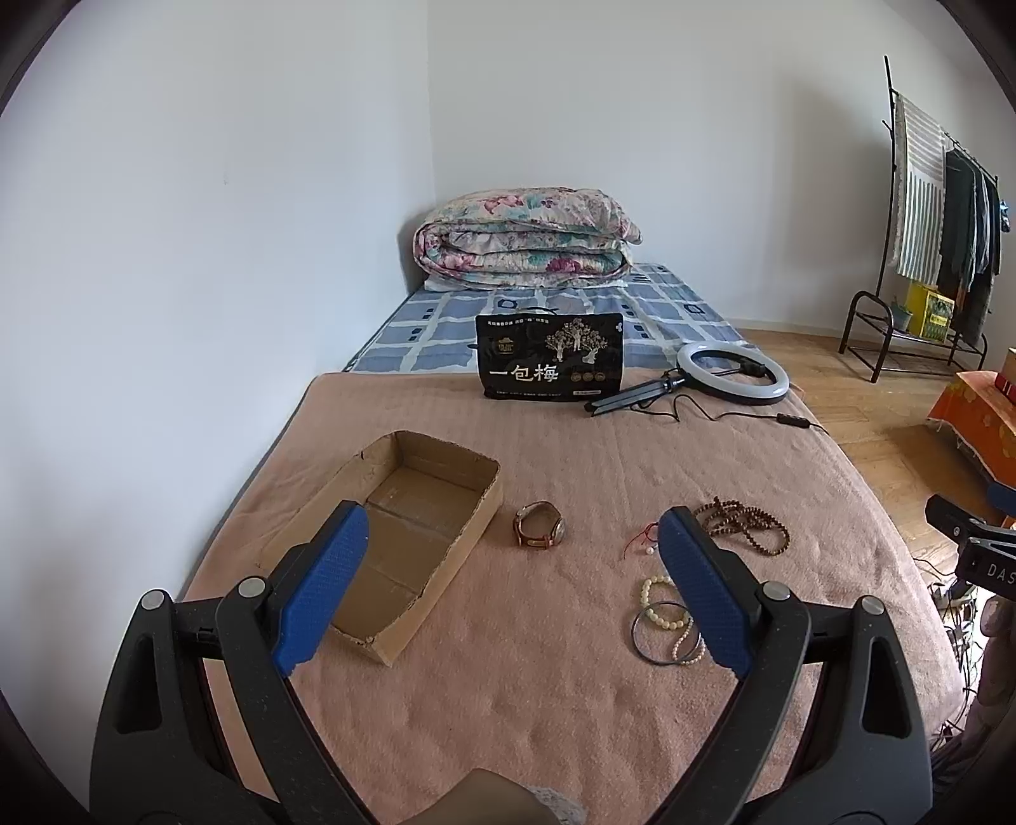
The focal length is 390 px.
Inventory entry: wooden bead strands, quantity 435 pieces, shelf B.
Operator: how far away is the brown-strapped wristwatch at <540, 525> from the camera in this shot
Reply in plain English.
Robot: 441mm or so.
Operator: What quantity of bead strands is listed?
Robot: 435 pieces
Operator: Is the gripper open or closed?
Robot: The gripper is open.
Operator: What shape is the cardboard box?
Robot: The cardboard box is rectangular.
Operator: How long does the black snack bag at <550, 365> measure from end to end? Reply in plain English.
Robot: I'd say 242mm.
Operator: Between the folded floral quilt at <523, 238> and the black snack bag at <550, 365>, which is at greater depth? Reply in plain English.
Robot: The folded floral quilt is further.
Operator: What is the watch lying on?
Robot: It is lying on a pinkish-brown blanket spread over a bed.
